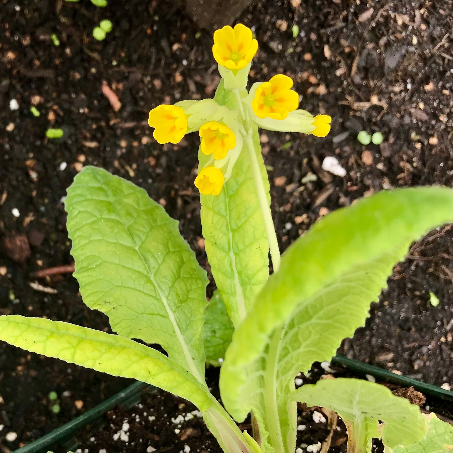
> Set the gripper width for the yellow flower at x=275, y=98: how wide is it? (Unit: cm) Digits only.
1.1
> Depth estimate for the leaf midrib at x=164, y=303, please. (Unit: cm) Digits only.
19.3
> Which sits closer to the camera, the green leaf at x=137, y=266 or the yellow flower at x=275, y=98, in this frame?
yellow flower
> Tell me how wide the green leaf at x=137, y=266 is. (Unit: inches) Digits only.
1.3
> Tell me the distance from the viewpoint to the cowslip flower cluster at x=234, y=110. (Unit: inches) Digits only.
6.7
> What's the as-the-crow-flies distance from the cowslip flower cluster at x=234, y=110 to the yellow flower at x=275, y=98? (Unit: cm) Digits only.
1.7
